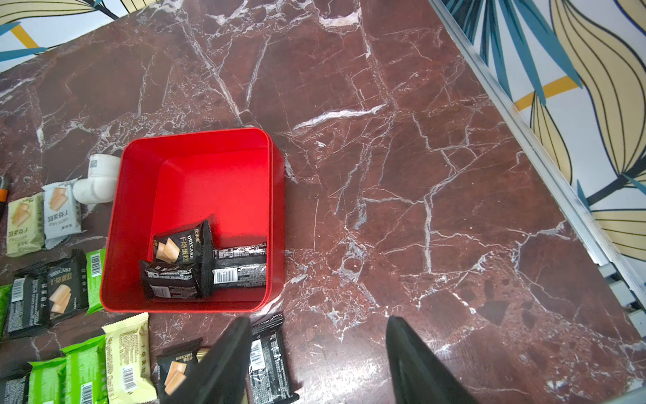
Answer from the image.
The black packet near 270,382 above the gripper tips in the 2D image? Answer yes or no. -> No.
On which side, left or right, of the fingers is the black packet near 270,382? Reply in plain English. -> With respect to the fingers, the black packet near 270,382 is located on the left.
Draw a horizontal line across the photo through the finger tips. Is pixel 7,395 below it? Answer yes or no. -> Yes.
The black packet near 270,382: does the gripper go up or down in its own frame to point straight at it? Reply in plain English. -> For pointing at the black packet near 270,382, the required vertical shift in the gripper frame is down.
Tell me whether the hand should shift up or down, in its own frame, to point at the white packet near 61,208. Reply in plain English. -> In the gripper's own frame, the vertical direction toward the white packet near 61,208 is down.
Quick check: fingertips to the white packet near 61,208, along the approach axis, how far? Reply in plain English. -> Moving straight along its axis, the tool tip reaches the level of the white packet near 61,208 after 8.5 inches.
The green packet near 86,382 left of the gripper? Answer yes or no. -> Yes
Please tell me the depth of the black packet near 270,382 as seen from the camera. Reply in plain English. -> The scene depth at the black packet near 270,382 is 9.5 inches.
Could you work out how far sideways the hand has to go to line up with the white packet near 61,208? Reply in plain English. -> The left-right offset of the white packet near 61,208 with respect to the end effector is 14.3 inches left.
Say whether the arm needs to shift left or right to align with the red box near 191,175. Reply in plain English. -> To line up with the red box, the gripper must shift left.
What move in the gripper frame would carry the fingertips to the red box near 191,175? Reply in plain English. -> In gripper coordinates, the offset from the fingertips to the red box near 191,175 is 7.1 inches left, 1.1 inches down and 9.3 inches forward.
